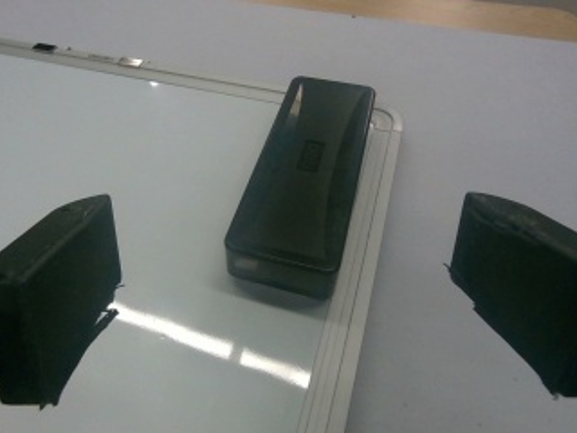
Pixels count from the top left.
Need depth of the point at (244, 208) from the camera. Answer in mm. Just the number.
173
Going by depth from the camera, is the point at (85, 145) the nearer one relative to the point at (507, 405)? (yes/no)
no
Looking at this photo, is the point at (130, 166) farther from the camera than the point at (395, 376)? (yes/no)
yes
Estimate, in the real 3D scene, the distance from the point at (395, 376) to the point at (38, 47). Answer in mm. Just the number.
345
At what distance from the camera does the point at (556, 332) appear? Answer in mm. Just the number.
75
